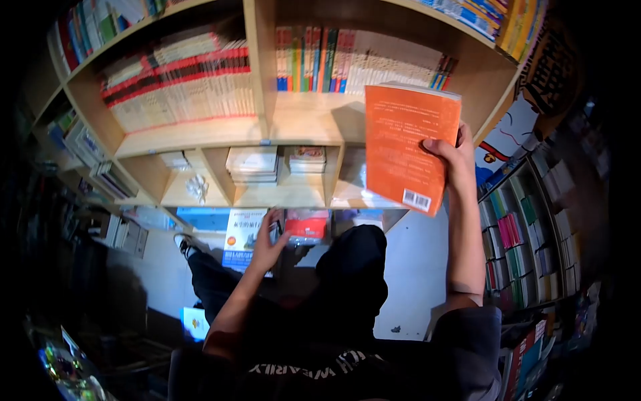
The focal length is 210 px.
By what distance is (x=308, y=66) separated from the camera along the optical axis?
0.522 meters

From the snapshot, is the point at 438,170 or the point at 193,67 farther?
the point at 193,67

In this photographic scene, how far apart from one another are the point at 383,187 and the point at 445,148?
0.158 metres

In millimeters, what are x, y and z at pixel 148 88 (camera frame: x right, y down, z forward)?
(-460, -321, 371)

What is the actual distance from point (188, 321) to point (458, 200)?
109.6 cm

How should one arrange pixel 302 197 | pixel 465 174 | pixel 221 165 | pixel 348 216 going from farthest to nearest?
pixel 348 216
pixel 302 197
pixel 221 165
pixel 465 174

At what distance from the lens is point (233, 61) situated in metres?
0.371

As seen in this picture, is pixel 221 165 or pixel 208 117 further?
pixel 221 165

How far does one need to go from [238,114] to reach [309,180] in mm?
439

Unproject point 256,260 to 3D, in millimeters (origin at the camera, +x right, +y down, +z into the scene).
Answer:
(-132, 138, 467)

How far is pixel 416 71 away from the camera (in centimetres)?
50.3

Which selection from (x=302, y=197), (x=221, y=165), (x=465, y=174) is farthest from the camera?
(x=302, y=197)

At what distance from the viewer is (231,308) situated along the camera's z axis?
0.394 metres

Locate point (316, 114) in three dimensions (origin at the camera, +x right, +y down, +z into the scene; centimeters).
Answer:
(1.3, -25.1, 54.5)

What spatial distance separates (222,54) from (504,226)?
157.2 cm

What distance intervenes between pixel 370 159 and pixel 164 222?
122.5 cm

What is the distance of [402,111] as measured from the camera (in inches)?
10.76

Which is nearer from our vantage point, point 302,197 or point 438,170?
point 438,170

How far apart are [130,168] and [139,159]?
0.227ft

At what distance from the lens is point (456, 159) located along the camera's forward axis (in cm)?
24.5

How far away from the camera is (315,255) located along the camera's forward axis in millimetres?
1193

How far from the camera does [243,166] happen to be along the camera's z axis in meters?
0.724

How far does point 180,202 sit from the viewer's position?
0.809 m
